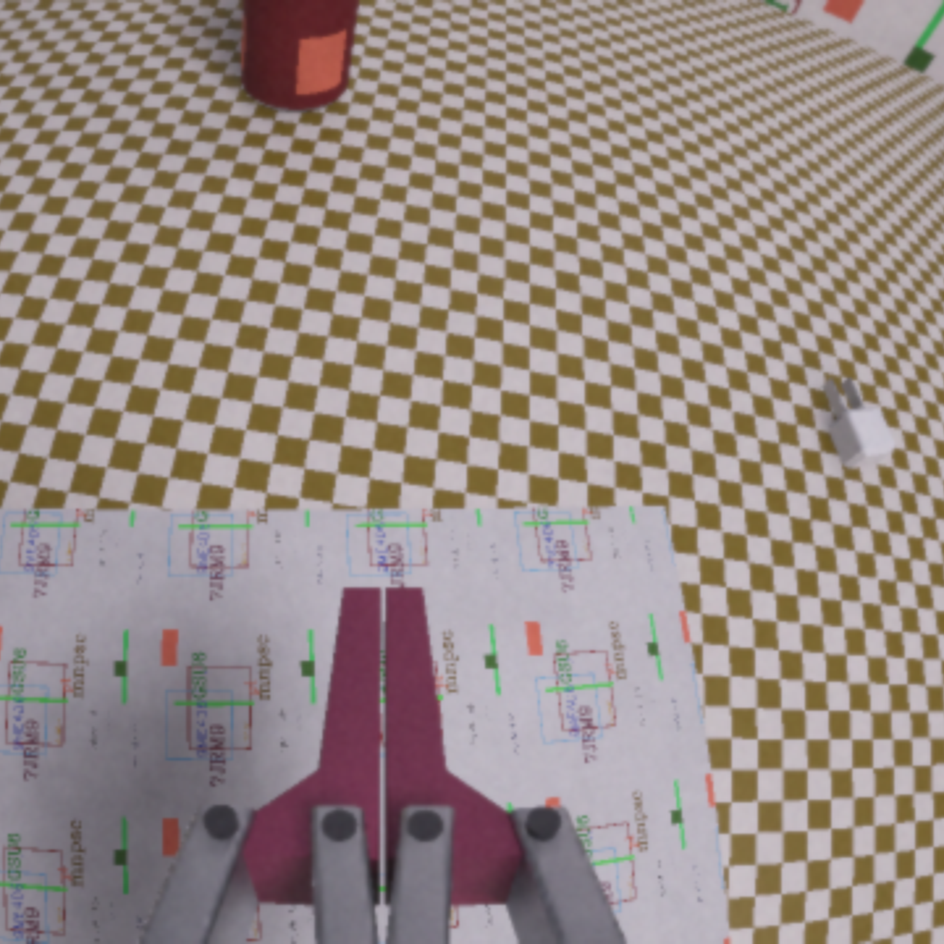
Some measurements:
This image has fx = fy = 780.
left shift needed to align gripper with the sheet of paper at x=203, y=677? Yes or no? yes
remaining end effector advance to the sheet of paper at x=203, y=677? approx. 5.5 cm
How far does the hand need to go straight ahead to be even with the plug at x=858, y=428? approx. 14.8 cm
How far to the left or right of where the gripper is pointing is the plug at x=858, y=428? right: 19.8 cm
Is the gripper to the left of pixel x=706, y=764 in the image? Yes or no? yes
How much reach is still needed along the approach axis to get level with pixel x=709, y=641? approx. 7.8 cm
